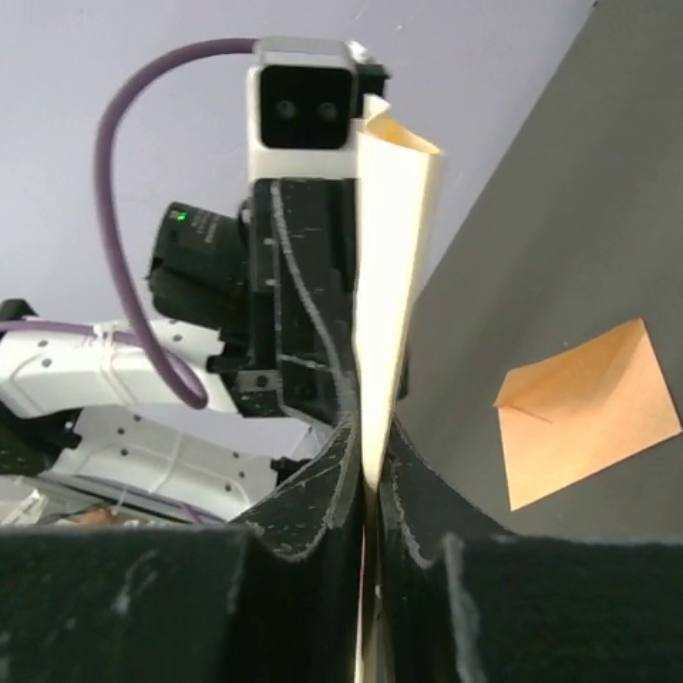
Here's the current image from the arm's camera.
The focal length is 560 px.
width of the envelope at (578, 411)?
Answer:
99 mm.
